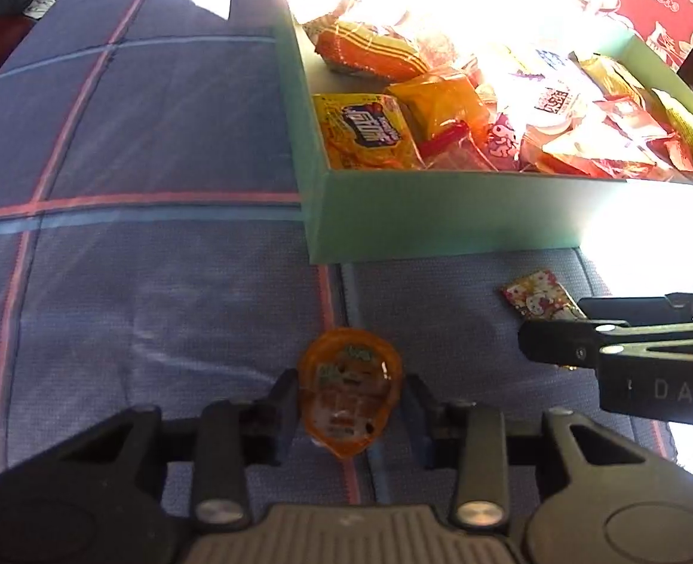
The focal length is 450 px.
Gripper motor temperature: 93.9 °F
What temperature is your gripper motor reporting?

My gripper motor is reporting 93.9 °F.

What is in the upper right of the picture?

A green box full of colorful packets

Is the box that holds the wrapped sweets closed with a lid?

No, that box is open at the top, so its contents can be seen.

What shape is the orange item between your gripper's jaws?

It is rounded, narrowing to a point at the bottom, a bit like a teardrop.

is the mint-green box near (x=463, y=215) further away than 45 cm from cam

no

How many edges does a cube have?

A cube has 12 edges.

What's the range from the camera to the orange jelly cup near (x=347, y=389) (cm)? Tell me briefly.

Looking through the camera, the orange jelly cup near (x=347, y=389) is about 14.8 cm away.

